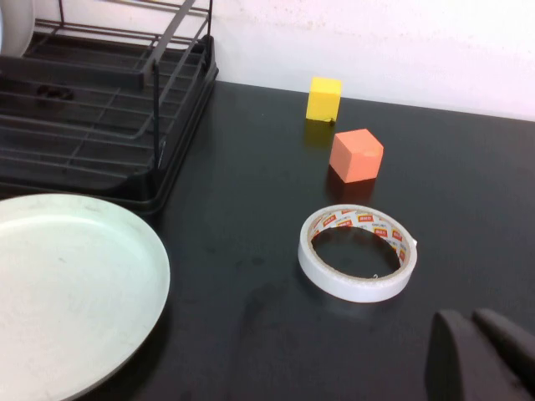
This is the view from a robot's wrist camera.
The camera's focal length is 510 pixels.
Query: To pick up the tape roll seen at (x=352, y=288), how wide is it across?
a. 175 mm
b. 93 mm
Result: b.
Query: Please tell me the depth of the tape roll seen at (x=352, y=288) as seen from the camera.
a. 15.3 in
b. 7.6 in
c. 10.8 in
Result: a.
